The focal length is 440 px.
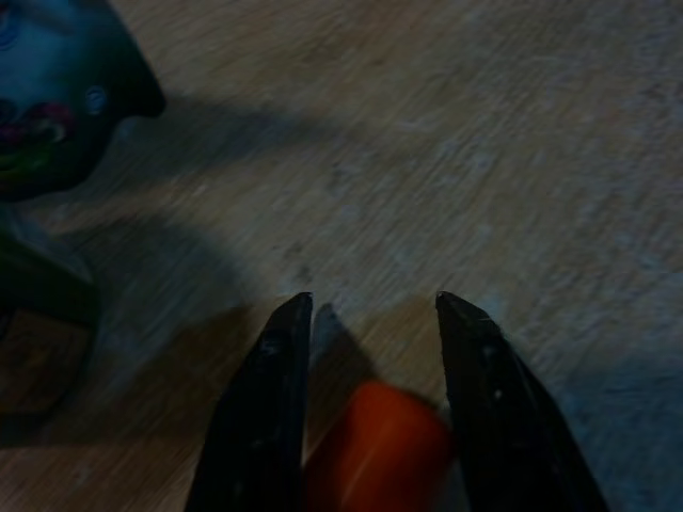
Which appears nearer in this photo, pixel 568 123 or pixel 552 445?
pixel 552 445

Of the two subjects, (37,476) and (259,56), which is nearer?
(37,476)

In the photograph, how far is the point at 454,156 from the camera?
146 mm

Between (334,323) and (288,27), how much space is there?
0.14m

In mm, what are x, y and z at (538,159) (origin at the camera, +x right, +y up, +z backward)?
(63, 31, -143)

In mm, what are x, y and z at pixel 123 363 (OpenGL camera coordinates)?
(-64, -31, -124)

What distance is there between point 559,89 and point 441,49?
4.7 cm

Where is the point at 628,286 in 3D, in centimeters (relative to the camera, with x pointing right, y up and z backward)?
(7.8, -0.9, -12.0)

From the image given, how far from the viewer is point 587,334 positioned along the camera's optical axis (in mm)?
115

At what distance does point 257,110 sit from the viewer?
6.59 inches

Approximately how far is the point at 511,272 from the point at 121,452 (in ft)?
0.38

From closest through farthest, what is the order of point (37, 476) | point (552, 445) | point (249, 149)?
point (552, 445) < point (37, 476) < point (249, 149)

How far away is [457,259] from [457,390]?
0.05m

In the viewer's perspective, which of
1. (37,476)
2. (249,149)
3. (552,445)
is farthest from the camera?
(249,149)

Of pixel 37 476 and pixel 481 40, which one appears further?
pixel 481 40

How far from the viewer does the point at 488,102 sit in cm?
15.6

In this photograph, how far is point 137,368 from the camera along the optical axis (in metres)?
0.12

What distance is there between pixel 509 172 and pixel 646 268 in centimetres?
4.8

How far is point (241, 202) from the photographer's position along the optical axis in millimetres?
148

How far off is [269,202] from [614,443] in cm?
11.7

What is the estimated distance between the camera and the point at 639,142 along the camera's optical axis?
0.14 meters

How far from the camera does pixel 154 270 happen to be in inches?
5.46

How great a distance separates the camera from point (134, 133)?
16.8cm
